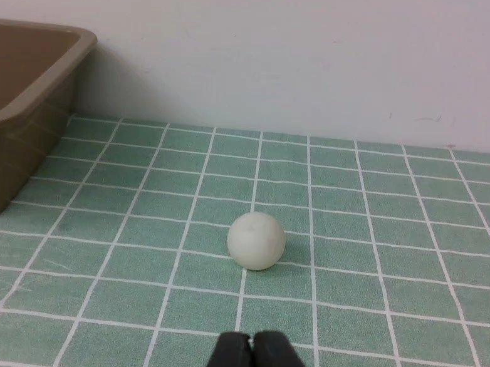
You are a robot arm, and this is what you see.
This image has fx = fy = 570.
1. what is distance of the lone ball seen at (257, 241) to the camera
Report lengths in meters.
0.38 m
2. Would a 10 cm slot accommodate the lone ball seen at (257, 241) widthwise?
yes
